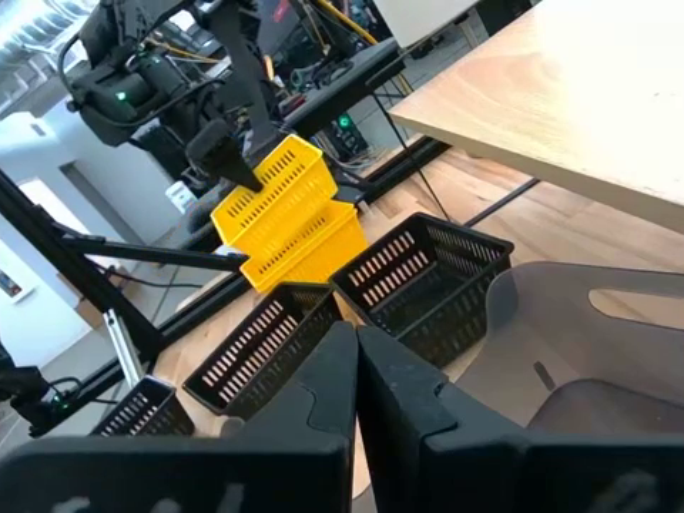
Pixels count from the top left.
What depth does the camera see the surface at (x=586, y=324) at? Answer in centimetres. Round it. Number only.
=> 24
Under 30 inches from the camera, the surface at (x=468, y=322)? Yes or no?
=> yes
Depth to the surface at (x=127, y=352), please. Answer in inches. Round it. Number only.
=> 28
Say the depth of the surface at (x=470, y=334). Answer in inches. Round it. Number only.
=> 14
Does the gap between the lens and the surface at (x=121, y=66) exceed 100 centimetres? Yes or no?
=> no
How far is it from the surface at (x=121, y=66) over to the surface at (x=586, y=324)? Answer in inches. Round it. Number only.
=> 21
